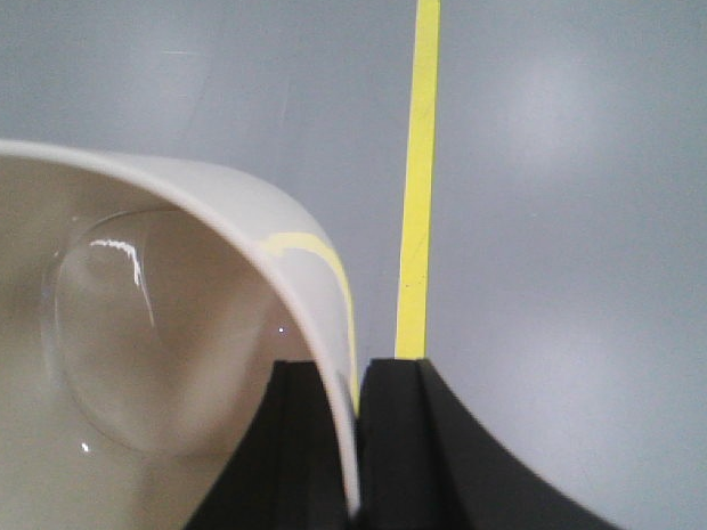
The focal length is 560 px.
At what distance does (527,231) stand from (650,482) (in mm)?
517

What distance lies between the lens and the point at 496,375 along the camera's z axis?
1.099 metres

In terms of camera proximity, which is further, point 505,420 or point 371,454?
point 505,420

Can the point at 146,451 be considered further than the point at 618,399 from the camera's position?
No

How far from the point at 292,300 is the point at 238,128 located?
1.365 metres

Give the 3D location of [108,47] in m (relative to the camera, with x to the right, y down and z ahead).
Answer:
(-0.669, -0.597, 1.535)

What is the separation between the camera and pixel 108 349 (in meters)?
0.219

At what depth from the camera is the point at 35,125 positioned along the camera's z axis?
1.458 m

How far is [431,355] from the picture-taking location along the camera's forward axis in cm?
112.3

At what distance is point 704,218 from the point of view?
1.170 meters

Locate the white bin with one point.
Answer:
[159, 334]

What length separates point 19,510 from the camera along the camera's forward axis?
6.37 inches

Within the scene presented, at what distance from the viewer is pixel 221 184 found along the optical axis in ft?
0.369

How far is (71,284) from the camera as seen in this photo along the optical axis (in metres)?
0.184

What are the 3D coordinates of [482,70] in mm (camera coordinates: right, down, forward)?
(315, -476, 1367)

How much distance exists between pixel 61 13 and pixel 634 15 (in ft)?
5.087

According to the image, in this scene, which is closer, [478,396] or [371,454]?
[371,454]

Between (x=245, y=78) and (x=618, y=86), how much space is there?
902mm
